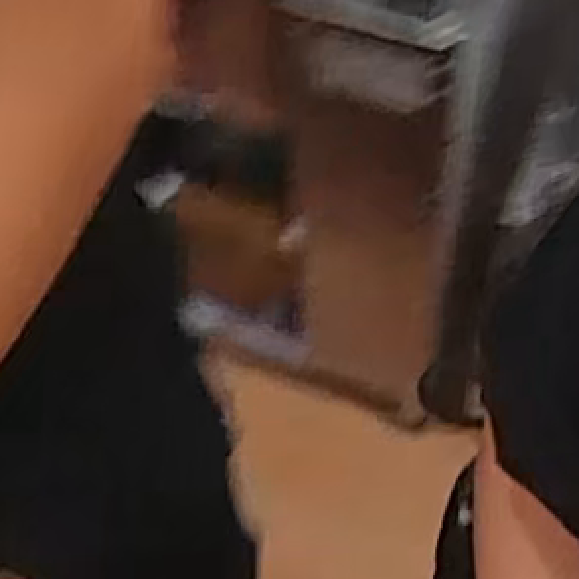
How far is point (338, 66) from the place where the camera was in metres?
1.109

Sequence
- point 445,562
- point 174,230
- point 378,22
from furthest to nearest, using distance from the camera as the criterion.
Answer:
point 174,230 > point 378,22 > point 445,562

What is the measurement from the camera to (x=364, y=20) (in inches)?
42.03

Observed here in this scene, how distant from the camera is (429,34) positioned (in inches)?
42.19

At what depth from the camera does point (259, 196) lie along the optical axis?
4.843 feet

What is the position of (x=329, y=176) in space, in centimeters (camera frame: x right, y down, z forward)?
(4.8, -13.6, 143.0)

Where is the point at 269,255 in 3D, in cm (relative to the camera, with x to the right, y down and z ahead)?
(-2.6, -4.3, 153.2)

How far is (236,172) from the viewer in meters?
1.444

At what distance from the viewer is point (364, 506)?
1539 millimetres

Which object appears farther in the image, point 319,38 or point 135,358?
point 135,358

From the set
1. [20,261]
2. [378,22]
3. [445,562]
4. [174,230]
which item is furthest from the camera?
[174,230]

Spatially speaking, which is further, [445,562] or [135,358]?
[135,358]

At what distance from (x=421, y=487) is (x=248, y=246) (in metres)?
0.398

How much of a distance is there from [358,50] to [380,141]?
0.350 metres

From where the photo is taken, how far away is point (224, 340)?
5.231 ft

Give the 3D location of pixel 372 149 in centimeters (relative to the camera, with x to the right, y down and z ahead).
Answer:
(10.0, -16.8, 142.3)

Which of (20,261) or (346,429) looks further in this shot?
(346,429)

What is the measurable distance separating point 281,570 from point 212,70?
2.012 ft

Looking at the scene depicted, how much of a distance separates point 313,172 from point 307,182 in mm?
16

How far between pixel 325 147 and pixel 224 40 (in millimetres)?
209

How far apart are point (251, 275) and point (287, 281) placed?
4.9 centimetres

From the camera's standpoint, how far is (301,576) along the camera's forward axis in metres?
1.456

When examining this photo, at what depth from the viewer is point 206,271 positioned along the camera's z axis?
153.3 centimetres
